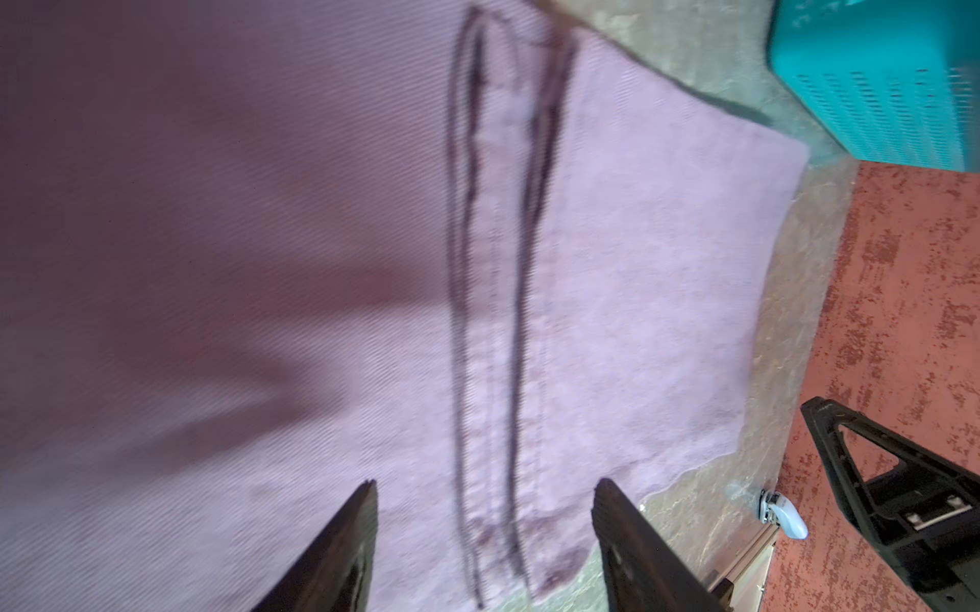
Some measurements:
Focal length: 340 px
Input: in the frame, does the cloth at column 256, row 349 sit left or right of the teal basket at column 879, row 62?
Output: left
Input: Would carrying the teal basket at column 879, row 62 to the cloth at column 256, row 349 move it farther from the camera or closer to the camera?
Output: closer
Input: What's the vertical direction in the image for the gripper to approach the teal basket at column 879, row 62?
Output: up
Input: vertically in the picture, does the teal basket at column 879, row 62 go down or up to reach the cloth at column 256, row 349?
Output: down
